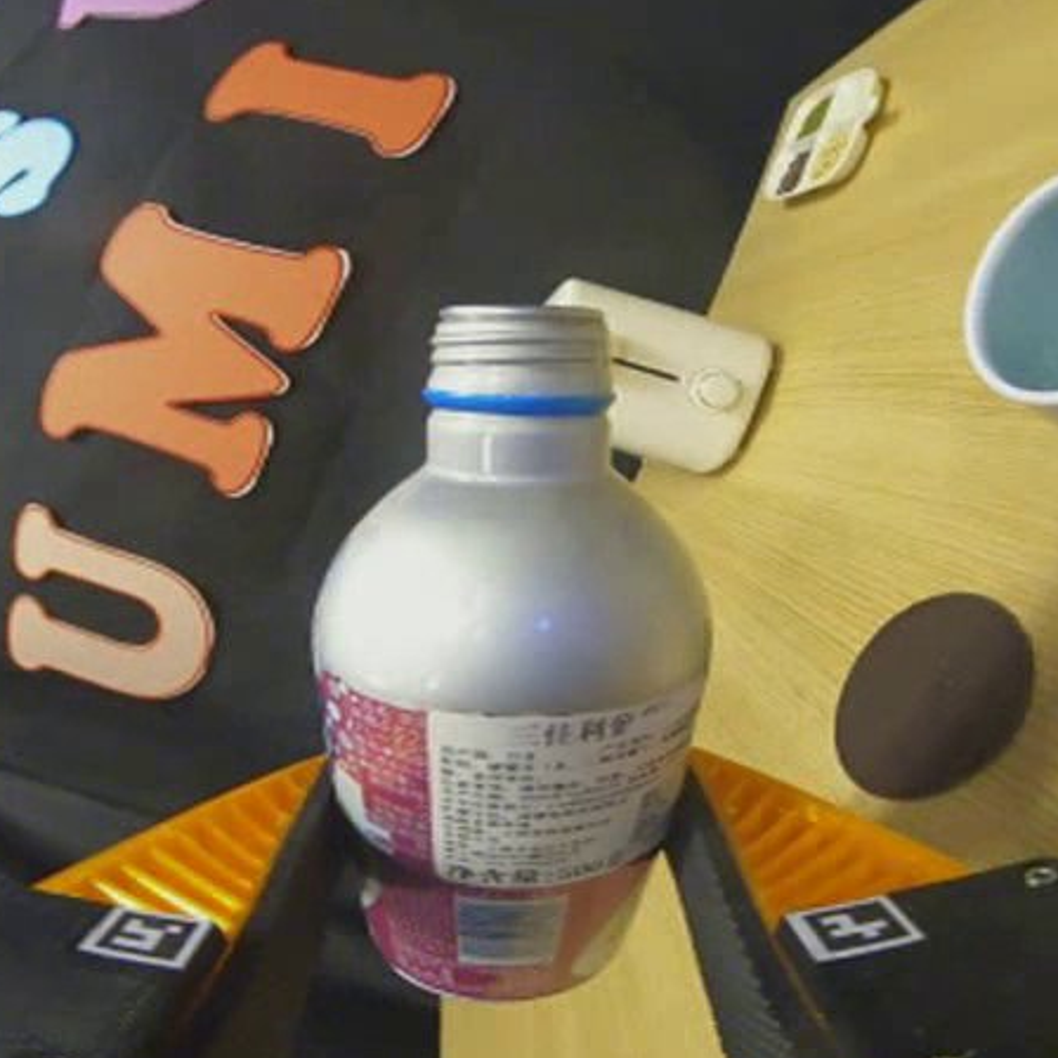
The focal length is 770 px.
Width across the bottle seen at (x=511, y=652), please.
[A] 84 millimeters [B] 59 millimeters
B

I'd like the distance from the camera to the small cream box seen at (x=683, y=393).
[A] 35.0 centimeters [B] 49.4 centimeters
B

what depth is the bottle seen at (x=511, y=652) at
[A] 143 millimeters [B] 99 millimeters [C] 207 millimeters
B

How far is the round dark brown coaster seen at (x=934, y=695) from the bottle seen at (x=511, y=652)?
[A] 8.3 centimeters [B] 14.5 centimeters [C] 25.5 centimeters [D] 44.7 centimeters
C

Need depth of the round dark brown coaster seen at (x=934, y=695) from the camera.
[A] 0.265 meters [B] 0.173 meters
A

